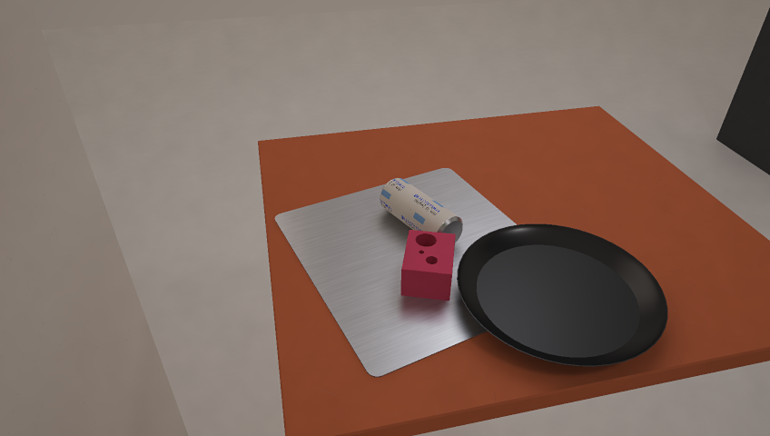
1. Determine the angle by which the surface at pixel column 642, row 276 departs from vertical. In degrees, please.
54
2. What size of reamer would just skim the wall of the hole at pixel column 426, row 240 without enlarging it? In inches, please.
1.1
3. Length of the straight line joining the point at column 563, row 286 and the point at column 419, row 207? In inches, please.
8.7
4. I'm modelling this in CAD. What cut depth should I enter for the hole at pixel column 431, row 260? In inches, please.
0.5
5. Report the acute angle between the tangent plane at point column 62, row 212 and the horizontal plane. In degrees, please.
90
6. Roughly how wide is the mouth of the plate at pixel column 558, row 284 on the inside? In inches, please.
9.9
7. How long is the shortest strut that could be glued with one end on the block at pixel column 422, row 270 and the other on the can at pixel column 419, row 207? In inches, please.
0.2
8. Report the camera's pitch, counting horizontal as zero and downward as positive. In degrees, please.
36
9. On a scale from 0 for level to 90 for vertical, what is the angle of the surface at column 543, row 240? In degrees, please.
29
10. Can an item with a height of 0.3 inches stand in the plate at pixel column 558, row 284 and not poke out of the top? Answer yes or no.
yes
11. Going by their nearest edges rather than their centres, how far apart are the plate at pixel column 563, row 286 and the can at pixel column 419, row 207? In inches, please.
1.1
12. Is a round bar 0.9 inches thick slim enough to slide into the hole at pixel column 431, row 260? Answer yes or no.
no
